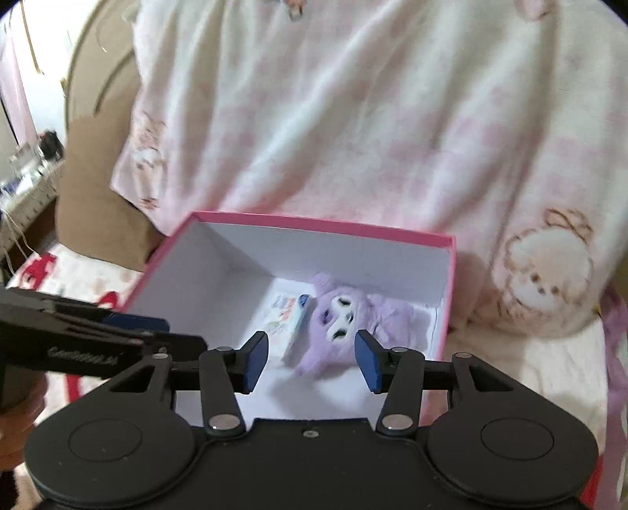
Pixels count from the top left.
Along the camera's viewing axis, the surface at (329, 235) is 10 inches out.
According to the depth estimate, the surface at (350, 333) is 10 inches from the camera.
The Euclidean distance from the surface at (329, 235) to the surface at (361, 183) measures 2 inches.
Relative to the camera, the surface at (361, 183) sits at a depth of 10 inches.
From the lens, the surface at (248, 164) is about 12 inches away.
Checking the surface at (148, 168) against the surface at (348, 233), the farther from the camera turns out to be the surface at (148, 168).
